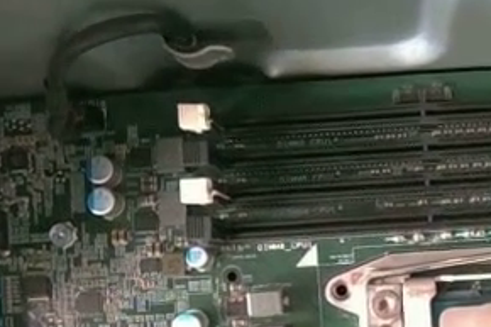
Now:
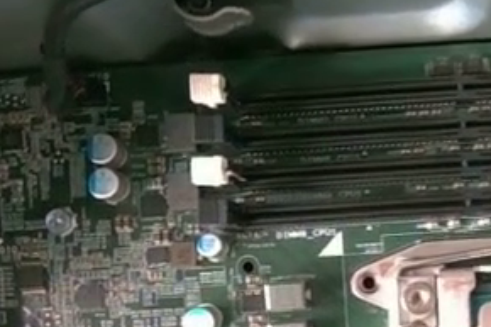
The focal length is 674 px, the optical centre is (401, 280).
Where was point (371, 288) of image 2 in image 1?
[343, 295]
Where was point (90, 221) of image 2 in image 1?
[89, 234]
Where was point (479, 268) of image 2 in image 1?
[441, 278]
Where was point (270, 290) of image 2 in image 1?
[251, 297]
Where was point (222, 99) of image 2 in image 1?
[207, 126]
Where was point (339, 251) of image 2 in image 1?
[314, 262]
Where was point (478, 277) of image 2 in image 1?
[439, 285]
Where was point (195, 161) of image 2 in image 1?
[183, 182]
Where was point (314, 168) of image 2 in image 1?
[291, 187]
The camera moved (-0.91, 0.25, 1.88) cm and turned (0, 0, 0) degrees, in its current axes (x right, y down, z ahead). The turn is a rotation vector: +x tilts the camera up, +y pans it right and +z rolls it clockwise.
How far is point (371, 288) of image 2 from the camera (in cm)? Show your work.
Match in image 1: (343, 295)
Lens distortion: small
With the camera's turn undone = (343, 295) rotated by (0, 0, 0) degrees = (343, 295)
Shift in x = 343 - 371 = -28 px
Pixels from centre = 343 - 401 = -58 px
Depth = (focal length * move right - pixels from centre * move ahead) / shift = (674 * (-0.91) - (-58) * 1.88) / (-28) = (-613.34 - (-109.04)) / (-28) = -504.3 / (-28) = 18.0 cm
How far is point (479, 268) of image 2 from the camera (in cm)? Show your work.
Match in image 1: (441, 278)
Lens distortion: small
With the camera's turn undone = (441, 278) rotated by (0, 0, 0) degrees = (441, 278)
Shift in x = 441 - 479 = -38 px
Pixels from centre = 441 - 401 = 40 px
Depth = (focal length * move right - pixels from centre * move ahead) / shift = (674 * (-0.91) - 40 * 1.88) / (-38) = (-613.34 - 75.2) / (-38) = -688.54 / (-38) = 18.1 cm
